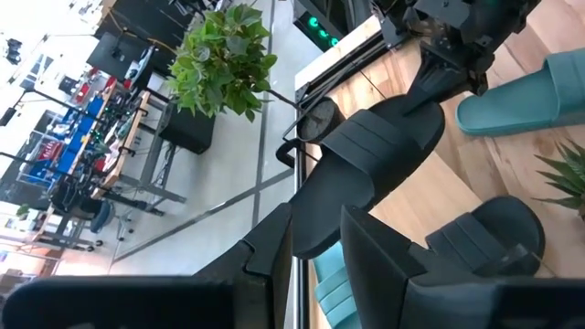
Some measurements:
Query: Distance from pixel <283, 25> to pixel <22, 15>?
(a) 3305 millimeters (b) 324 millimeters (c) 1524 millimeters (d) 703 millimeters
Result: (a)
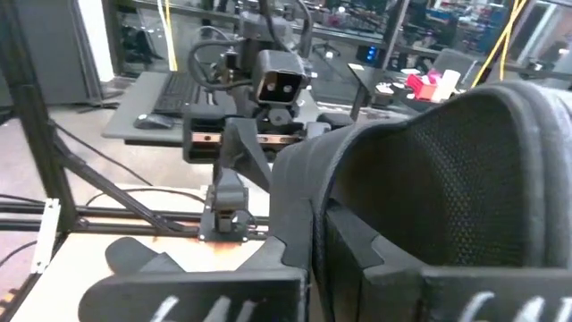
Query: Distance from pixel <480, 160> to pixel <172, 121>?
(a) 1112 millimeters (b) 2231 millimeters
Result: (a)
